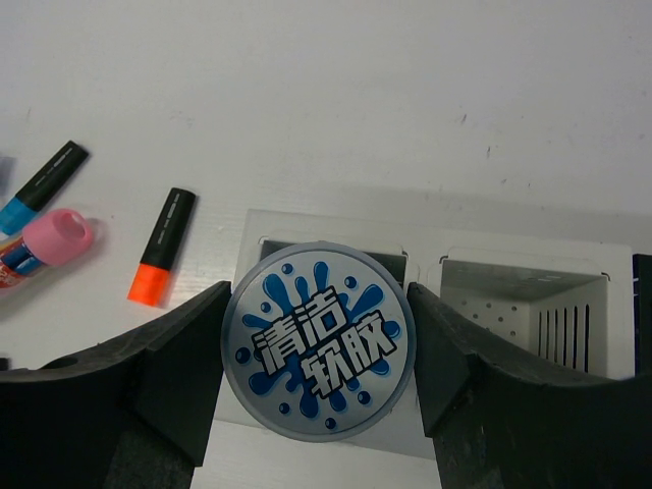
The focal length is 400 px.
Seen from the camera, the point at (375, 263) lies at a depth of 13.3 cm.
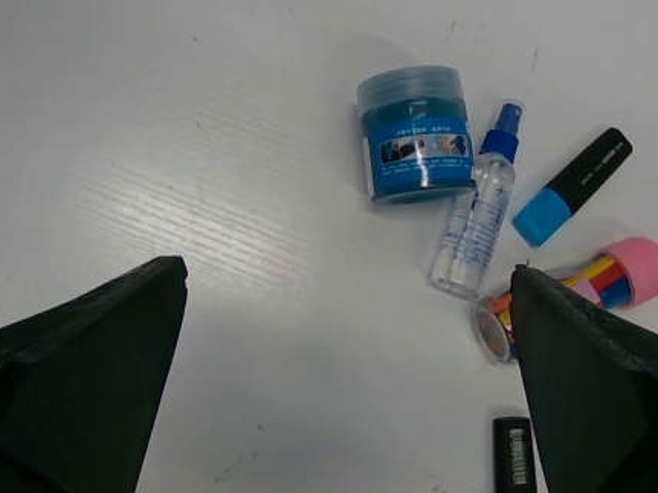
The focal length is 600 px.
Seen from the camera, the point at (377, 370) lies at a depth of 37.1 cm.
